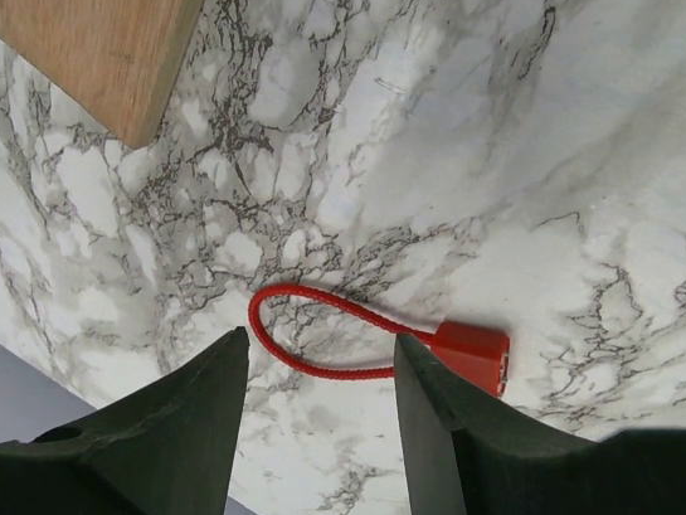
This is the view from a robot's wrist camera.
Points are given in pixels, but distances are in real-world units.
Query: Between the spot at pixel (x=376, y=208) and the spot at pixel (x=475, y=399), what's the distance?
Result: about 12.5 cm
Query: By how much does the camera's distance to the spot at pixel (x=268, y=464) exceed its distance to the spot at pixel (x=259, y=98)?
Result: about 17.7 cm
Query: What distance separates the spot at pixel (x=475, y=399) from the camera?
Result: about 9.0 cm
Query: Give me the direct distance from the spot at pixel (x=448, y=136) to the spot at pixel (x=332, y=86).
Result: about 4.6 cm
Query: Would you say the spot at pixel (x=448, y=136) is behind the spot at pixel (x=529, y=334), depth-wise, from the camera's view?
Result: no
Query: How far does the spot at pixel (x=332, y=86) lie from the point of view of this shot?
Result: about 18.4 cm
Query: Estimate how far from the lens the spot at pixel (x=376, y=208) is.
Result: about 20.6 cm
